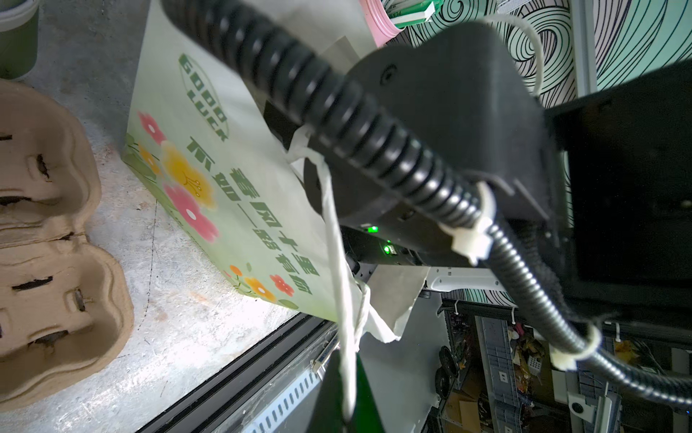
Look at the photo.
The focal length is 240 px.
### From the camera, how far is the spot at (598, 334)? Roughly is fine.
3 inches

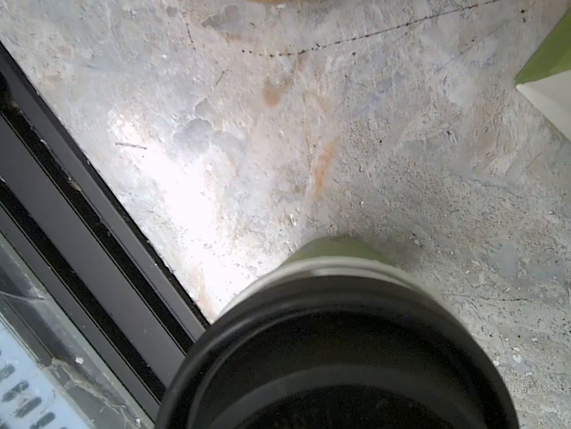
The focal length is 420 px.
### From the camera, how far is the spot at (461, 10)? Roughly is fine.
8 inches

